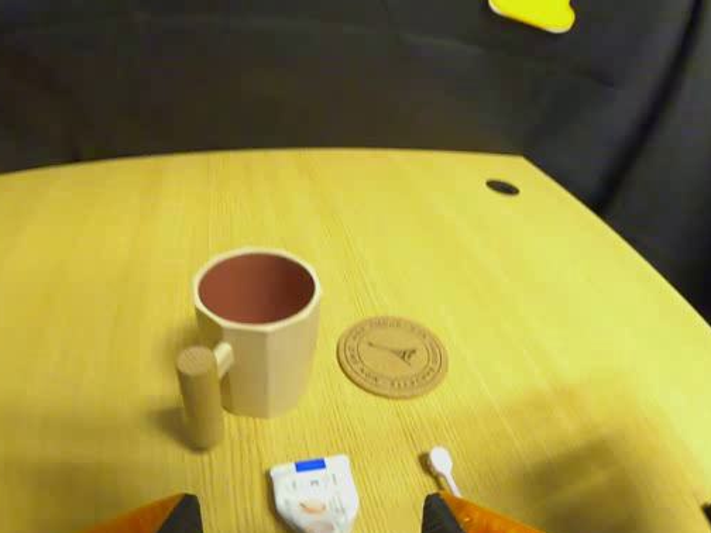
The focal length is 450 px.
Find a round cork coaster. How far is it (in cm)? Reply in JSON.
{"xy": [392, 354], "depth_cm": 35.8}
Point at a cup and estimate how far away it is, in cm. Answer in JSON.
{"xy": [247, 365], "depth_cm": 26.4}
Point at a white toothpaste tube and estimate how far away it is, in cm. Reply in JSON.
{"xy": [316, 492], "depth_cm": 25.3}
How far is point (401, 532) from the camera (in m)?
0.251
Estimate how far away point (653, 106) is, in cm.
60.8
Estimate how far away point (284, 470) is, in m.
0.265
